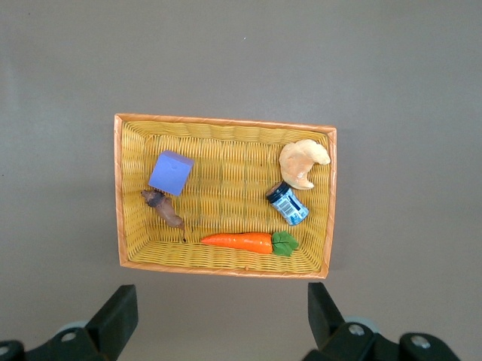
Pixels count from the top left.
In standard pixel coordinates, does the purple block at pixel x=173, y=167 have a larger x-coordinate than the carrot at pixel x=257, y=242?
1) no
2) yes
Answer: 1)
In the picture, if the carrot slid a little to the right, would the sideways gap between the carrot and the purple block at pixel x=173, y=167 widen?
1) no
2) yes
Answer: 2)
Which one is the better candidate to be covered up by placing the other over it, the purple block at pixel x=173, y=167 or the yellow basket at pixel x=235, y=153?
1) the purple block
2) the yellow basket
Answer: 1)
